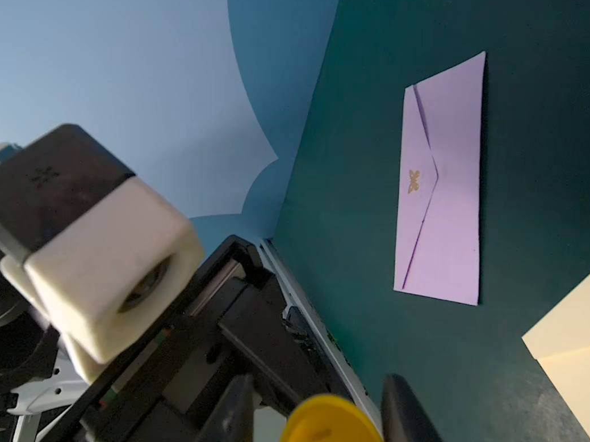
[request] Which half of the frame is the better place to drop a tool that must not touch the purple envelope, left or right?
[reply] left
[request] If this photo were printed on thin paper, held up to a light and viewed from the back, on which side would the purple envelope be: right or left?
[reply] left
